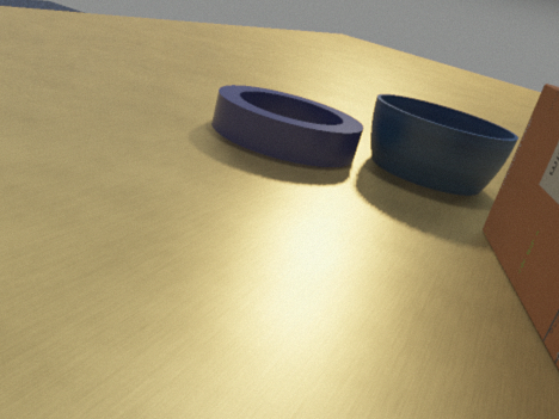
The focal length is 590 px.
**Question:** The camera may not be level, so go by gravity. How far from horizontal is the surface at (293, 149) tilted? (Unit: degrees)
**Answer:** Approx. 90°

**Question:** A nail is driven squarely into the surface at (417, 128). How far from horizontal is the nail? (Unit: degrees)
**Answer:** Approx. 4°

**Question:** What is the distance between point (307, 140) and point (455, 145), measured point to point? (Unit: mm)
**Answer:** Approx. 96 millimetres

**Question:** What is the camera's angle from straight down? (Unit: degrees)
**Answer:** Approx. 70°

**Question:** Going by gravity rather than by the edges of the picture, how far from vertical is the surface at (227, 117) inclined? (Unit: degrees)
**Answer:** Approx. 0°

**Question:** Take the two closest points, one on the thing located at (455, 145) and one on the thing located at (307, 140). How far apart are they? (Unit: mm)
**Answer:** Approx. 8 millimetres

